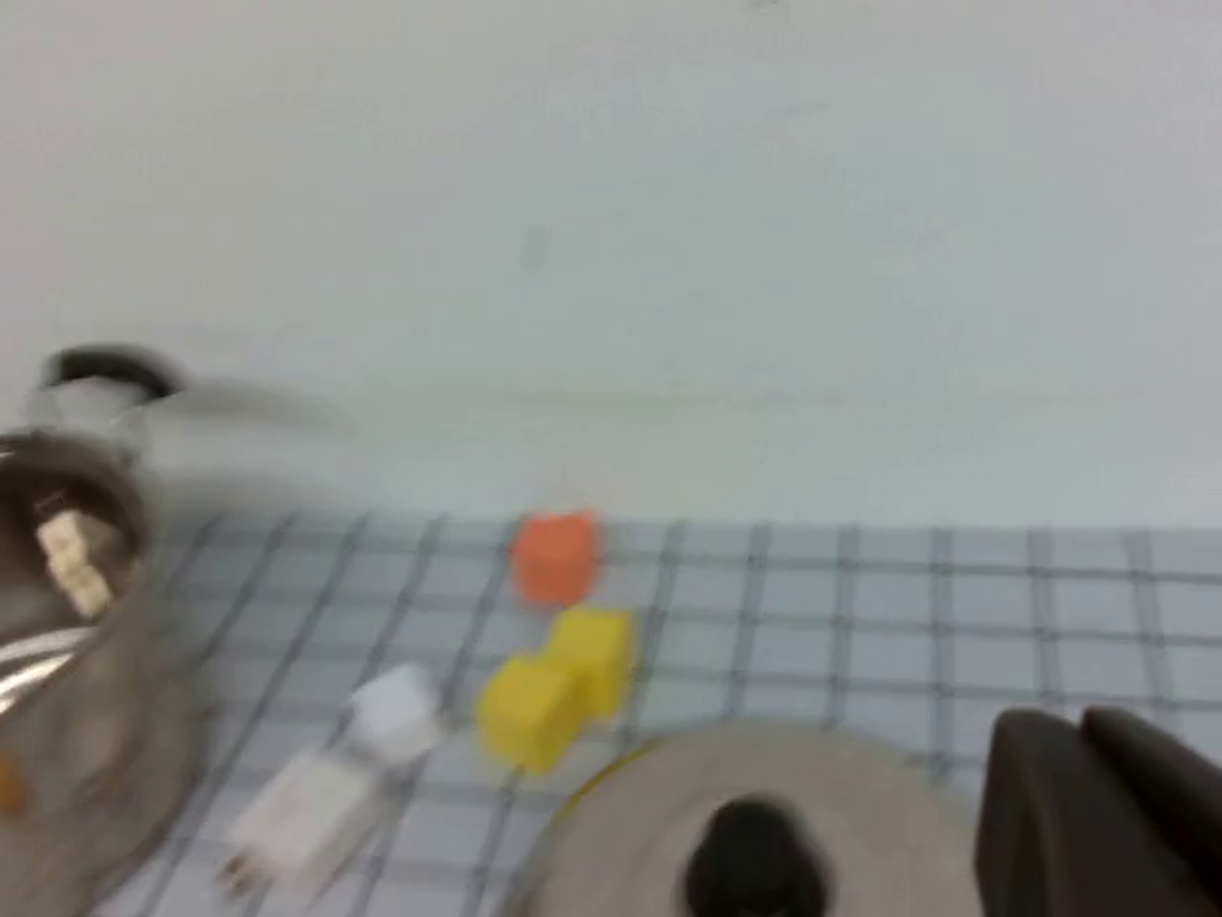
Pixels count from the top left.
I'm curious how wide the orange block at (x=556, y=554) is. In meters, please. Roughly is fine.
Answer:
approximately 0.05m
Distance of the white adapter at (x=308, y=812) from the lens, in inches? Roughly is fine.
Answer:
approximately 20in
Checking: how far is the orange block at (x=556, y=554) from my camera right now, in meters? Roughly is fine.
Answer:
approximately 0.62m
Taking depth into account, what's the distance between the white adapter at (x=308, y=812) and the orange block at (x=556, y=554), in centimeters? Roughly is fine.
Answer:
approximately 18cm
